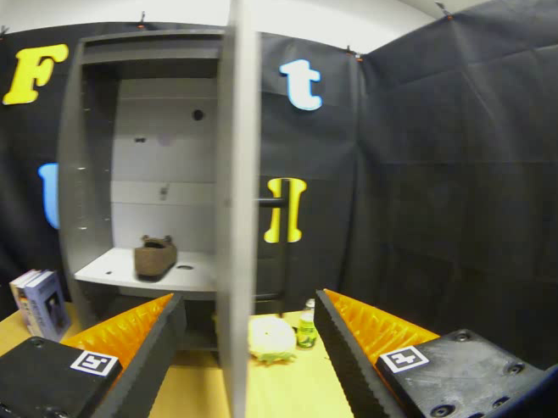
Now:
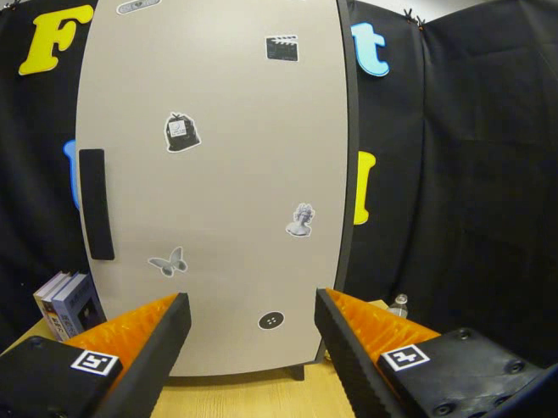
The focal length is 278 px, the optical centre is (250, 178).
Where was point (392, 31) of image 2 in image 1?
[328, 66]
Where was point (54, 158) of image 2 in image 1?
[30, 179]
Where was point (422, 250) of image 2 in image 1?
[357, 266]
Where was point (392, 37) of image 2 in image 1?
[327, 72]
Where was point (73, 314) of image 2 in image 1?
[41, 300]
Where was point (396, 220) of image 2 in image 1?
[329, 238]
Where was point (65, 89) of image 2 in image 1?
[44, 118]
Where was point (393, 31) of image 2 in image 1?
[330, 65]
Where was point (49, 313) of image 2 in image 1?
[21, 298]
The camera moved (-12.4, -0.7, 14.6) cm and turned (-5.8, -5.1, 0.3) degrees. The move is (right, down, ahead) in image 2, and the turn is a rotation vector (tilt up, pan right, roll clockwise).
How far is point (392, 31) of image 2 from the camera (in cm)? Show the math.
In image 1: (328, 66)
Lens distortion: too large to triangulate
Depth: about 85.6 cm
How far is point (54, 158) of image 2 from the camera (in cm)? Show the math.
In image 1: (30, 179)
Lens distortion: too large to triangulate
Depth: about 69.4 cm
